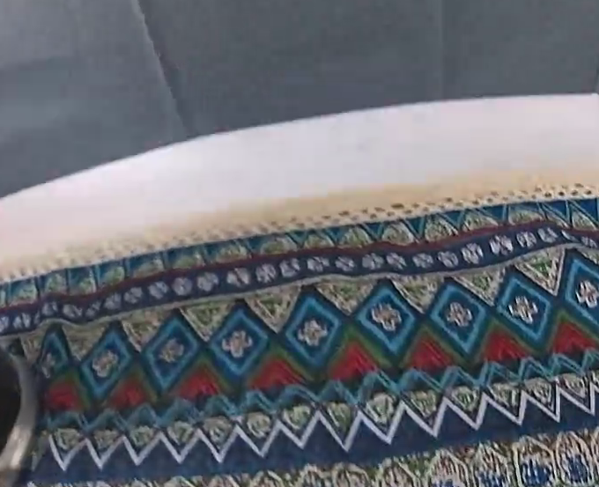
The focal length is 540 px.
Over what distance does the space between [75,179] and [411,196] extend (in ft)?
0.883

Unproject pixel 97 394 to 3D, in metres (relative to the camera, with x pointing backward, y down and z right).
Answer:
(-0.251, 0.073, -0.102)

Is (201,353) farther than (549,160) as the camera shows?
No

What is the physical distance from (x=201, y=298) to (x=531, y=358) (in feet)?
0.566

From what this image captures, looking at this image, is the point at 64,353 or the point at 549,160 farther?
the point at 549,160

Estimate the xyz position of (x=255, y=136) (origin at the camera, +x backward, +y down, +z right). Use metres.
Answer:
(-0.416, -0.084, -0.032)

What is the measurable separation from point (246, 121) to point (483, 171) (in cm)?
17.9

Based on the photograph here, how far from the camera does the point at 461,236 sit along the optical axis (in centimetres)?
30.0

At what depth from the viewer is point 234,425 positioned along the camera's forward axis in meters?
0.225

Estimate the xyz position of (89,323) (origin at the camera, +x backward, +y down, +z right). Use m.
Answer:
(-0.292, 0.043, -0.120)

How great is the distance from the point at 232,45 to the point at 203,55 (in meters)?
0.022

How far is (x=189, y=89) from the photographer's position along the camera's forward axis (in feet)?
1.284

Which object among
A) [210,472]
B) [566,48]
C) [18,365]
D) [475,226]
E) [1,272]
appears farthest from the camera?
[566,48]

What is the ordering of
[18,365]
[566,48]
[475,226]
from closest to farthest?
[18,365] < [475,226] < [566,48]

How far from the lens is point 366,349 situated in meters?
0.246

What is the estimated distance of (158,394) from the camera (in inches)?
9.69

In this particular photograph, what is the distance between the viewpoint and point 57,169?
0.420 metres

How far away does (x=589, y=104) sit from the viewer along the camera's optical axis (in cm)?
40.5

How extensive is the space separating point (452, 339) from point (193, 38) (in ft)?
0.877

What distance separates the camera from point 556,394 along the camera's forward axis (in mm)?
214

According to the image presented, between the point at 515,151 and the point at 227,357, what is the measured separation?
0.256m

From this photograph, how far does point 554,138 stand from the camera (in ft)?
1.254

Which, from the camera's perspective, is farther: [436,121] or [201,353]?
[436,121]
